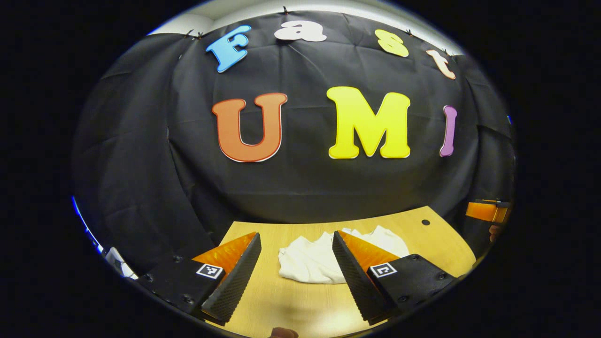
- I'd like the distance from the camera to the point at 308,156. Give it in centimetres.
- ~61.2 centimetres
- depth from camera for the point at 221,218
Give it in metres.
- ~0.715 metres
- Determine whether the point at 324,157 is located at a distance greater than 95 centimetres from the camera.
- No
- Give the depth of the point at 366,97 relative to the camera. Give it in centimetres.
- ~52.2 centimetres
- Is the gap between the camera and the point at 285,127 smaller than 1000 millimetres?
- Yes
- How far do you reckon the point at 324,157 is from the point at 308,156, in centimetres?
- ~6.4 centimetres
